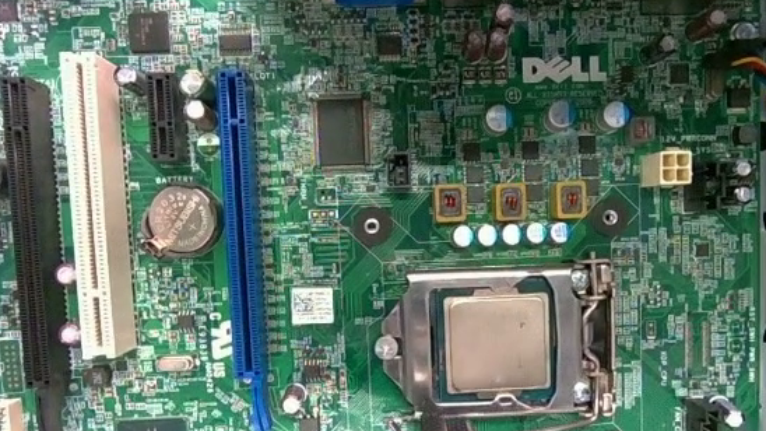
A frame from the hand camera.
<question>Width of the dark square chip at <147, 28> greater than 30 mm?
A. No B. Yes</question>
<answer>A</answer>
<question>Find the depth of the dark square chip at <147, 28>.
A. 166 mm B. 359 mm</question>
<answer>A</answer>
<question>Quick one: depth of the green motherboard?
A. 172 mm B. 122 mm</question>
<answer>A</answer>
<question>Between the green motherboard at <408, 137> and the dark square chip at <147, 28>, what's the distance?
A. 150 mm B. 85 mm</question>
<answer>B</answer>
